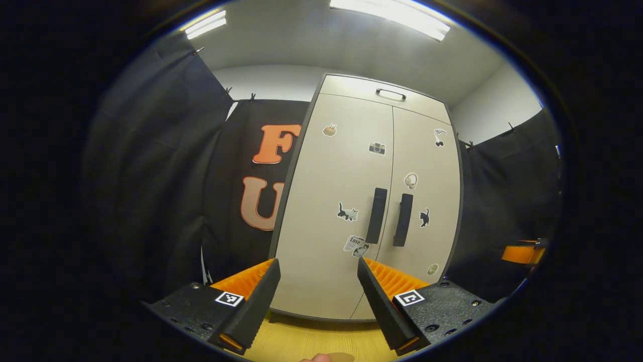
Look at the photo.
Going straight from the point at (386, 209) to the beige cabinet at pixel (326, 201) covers 0.151 m.
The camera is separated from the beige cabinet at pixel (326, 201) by 0.383 m.
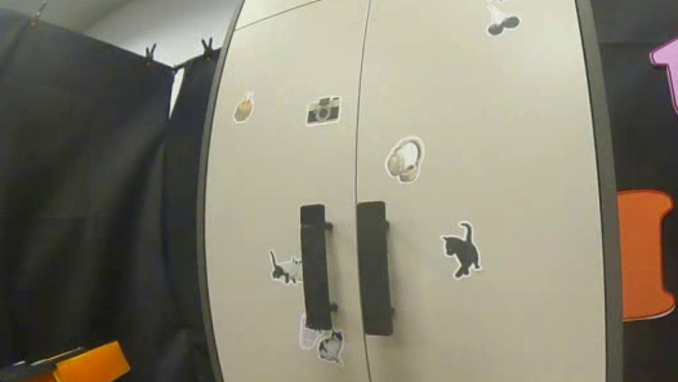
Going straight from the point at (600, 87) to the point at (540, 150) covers 0.107 m.
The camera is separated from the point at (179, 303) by 1.166 m.
